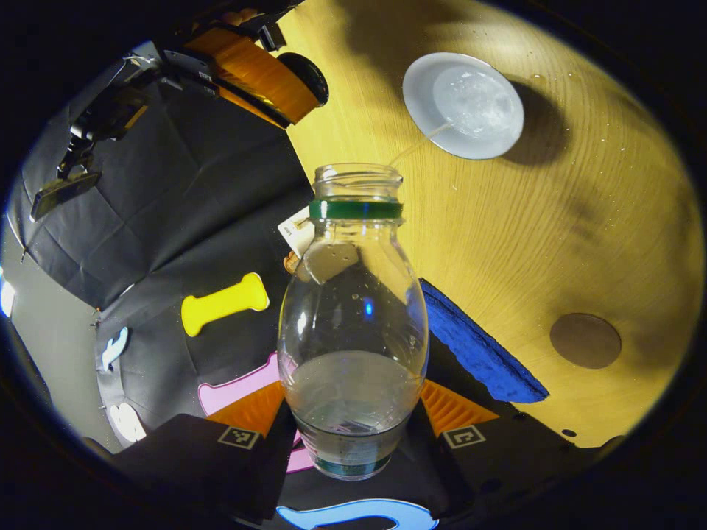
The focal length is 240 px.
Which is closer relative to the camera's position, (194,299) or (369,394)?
(369,394)

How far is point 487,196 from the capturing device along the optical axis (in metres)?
0.194

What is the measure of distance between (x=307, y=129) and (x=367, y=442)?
558mm

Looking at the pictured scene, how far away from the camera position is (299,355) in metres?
0.079

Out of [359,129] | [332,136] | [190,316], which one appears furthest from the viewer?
[190,316]

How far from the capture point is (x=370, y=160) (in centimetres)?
32.0

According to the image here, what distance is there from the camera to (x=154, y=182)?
22.07 inches

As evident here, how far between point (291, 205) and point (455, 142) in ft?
2.046

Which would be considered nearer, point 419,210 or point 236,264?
point 419,210

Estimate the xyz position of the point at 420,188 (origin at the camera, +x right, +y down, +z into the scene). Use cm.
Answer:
(8.4, -11.0, 27.5)

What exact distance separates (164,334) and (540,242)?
874 mm

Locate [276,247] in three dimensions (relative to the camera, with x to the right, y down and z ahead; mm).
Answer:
(-222, -57, 653)

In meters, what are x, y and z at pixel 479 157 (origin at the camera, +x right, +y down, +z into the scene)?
(0.080, -0.077, 0.119)

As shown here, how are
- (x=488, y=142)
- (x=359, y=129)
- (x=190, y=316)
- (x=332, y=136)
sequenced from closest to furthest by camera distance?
(x=488, y=142)
(x=359, y=129)
(x=332, y=136)
(x=190, y=316)

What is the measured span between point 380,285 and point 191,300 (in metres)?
0.685

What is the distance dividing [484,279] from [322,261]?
268 millimetres

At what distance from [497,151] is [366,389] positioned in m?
0.157

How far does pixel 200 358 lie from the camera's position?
480 millimetres

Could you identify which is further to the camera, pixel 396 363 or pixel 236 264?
pixel 236 264

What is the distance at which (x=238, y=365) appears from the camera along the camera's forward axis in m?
0.459

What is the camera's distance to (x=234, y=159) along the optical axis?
2.148ft

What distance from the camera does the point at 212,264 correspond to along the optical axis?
0.598 metres

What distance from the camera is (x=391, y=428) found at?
0.077 metres
